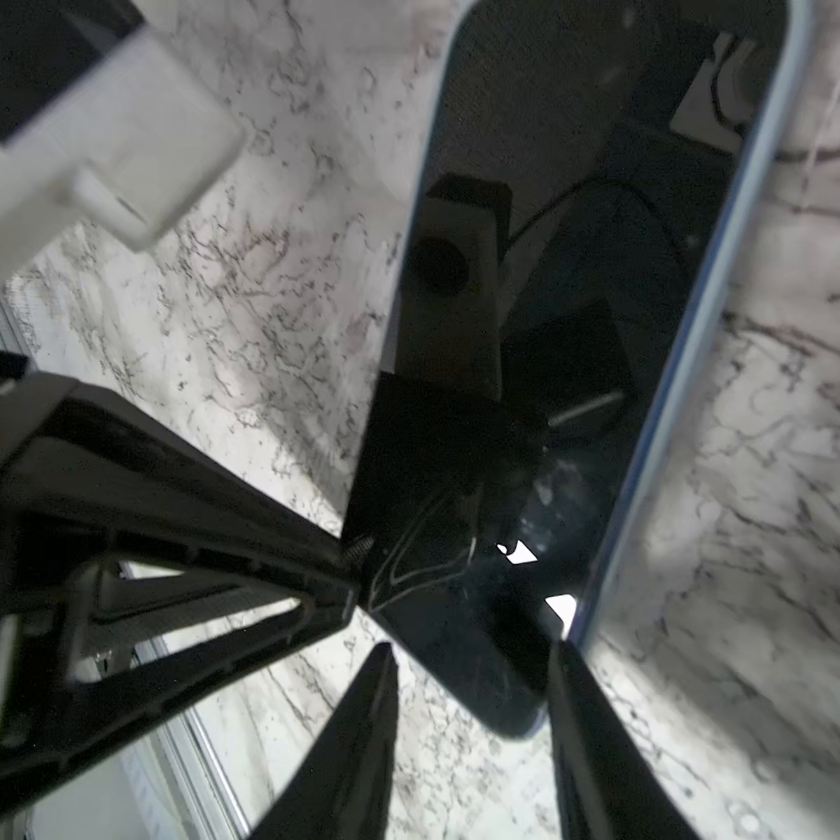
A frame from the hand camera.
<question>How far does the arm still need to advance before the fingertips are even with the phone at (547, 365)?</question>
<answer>1.3 inches</answer>
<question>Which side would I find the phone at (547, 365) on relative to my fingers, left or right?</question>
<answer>right</answer>
